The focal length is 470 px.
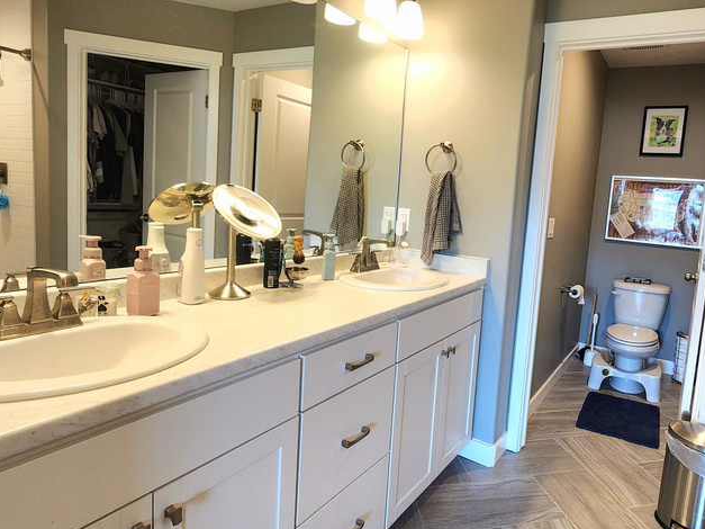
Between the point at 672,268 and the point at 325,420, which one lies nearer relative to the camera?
the point at 325,420

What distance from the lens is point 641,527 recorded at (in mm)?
1792

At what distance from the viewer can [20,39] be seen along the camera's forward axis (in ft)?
3.97

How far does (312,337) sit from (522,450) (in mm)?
1718

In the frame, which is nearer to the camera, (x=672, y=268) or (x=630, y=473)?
(x=630, y=473)

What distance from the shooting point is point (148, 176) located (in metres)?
1.50

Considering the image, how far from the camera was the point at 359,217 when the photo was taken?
2.35 m

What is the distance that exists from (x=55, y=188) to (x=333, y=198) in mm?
1097

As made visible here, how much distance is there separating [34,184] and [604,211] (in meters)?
3.68

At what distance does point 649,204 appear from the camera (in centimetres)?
339

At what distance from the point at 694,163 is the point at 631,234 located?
69cm

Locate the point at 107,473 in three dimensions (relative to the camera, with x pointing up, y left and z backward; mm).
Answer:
(-344, 393, -875)

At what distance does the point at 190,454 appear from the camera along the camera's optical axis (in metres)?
1.00

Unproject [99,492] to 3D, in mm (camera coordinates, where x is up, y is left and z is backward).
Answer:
(-372, 402, -869)

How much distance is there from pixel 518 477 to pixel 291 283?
1.41m

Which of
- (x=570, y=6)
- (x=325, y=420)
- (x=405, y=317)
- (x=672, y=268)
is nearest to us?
(x=325, y=420)

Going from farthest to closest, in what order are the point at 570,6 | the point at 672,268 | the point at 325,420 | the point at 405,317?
the point at 672,268 → the point at 570,6 → the point at 405,317 → the point at 325,420

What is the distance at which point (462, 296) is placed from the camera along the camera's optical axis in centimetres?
197

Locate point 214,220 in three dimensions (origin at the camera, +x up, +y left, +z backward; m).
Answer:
(0.15, 0.45, -1.70)

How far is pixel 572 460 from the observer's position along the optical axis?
2.27 metres

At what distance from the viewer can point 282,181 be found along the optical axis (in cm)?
193

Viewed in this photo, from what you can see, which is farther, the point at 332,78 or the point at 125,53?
the point at 332,78

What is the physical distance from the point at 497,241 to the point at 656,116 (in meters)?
2.30
